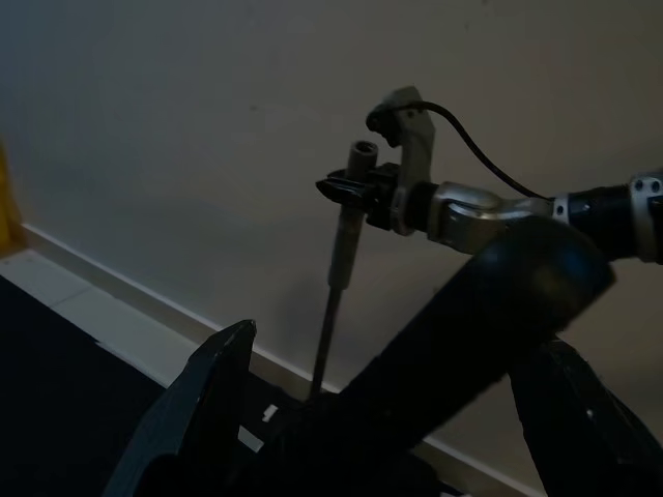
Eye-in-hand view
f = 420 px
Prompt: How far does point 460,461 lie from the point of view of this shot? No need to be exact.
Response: 931 millimetres.

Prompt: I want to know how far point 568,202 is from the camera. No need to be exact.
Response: 336 millimetres.

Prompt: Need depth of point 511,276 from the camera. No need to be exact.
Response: 95 millimetres.

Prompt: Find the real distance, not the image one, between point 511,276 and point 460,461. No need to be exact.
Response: 989 millimetres.

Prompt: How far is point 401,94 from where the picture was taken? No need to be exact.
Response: 403 millimetres.

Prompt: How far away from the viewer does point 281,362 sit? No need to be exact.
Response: 1104 millimetres.

